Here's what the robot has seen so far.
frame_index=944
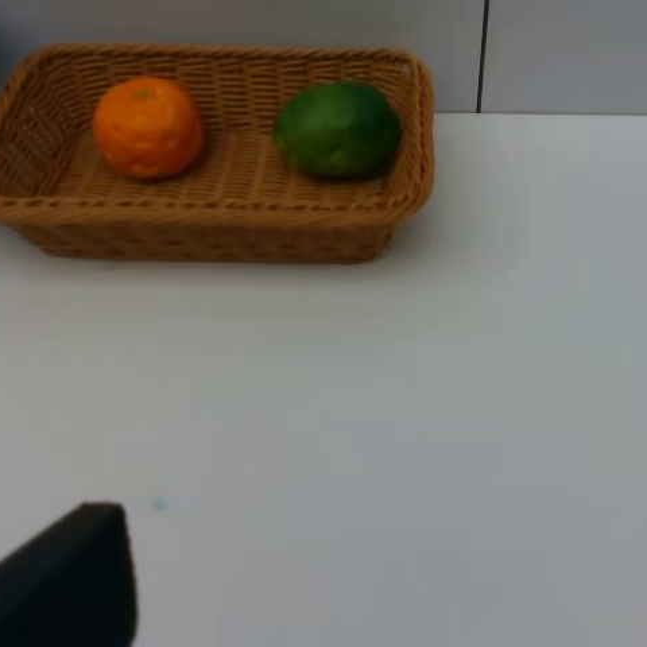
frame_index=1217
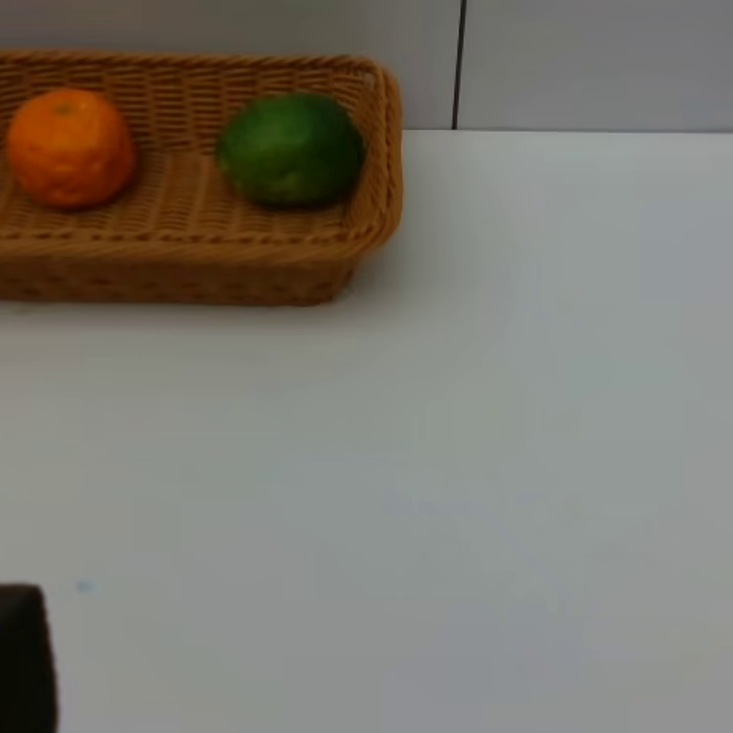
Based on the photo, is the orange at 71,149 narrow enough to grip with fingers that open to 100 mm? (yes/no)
Yes
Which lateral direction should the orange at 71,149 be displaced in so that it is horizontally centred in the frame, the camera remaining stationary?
Right
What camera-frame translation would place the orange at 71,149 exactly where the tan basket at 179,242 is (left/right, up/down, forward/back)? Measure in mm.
Right: 77 mm, down: 63 mm, back: 72 mm
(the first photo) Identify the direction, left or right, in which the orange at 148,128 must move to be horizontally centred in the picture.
Right
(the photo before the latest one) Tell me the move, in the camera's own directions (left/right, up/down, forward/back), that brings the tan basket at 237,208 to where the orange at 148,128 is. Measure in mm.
Left: 75 mm, up: 63 mm, forward: 72 mm
